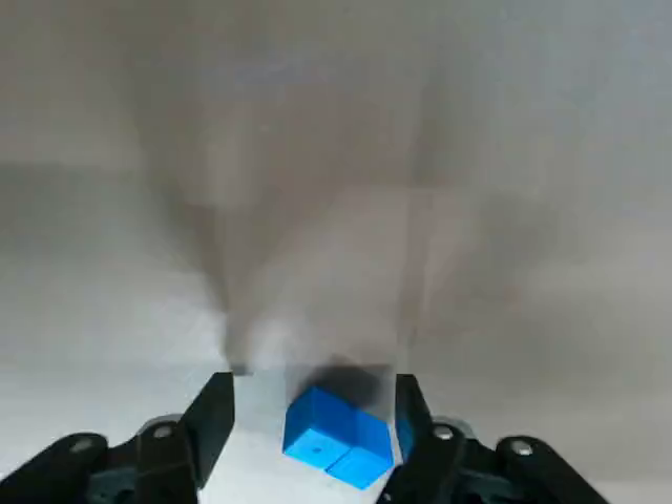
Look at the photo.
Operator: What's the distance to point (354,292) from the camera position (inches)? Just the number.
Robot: 5.5
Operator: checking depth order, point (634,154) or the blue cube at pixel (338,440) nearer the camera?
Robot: point (634,154)
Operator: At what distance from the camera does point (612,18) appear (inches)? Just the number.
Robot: 4.0
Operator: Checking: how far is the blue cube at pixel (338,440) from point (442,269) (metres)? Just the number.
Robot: 0.072
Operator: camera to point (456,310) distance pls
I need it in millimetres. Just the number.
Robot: 143
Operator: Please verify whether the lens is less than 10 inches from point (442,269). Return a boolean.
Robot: True
